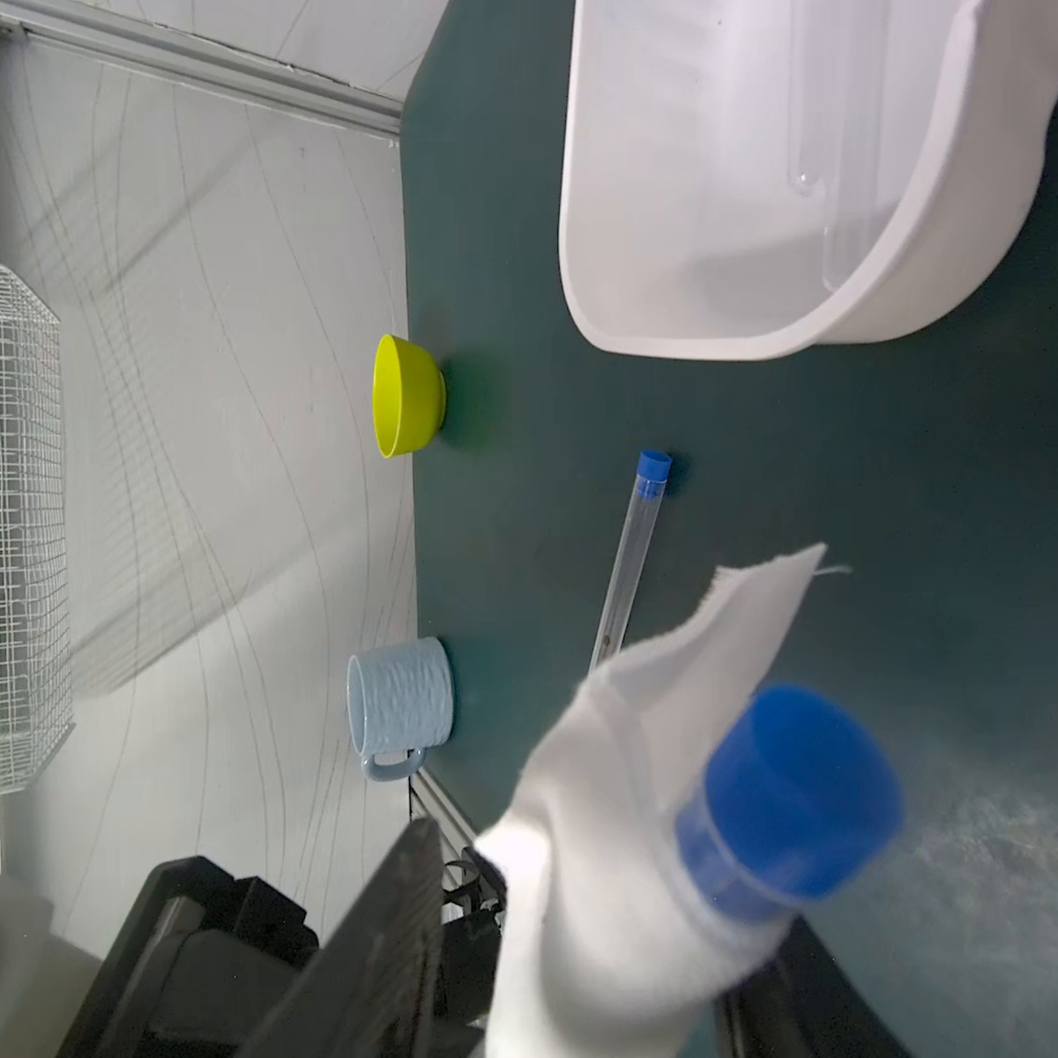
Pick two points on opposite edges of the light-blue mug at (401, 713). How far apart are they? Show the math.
True span ≈ 13.7 cm
Endpoints: (393, 645), (409, 775)
Span in pixels = √((409 - 393)² + (775 - 645)²) = 131 px
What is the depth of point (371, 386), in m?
0.70
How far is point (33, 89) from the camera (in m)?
0.56
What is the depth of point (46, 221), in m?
0.56
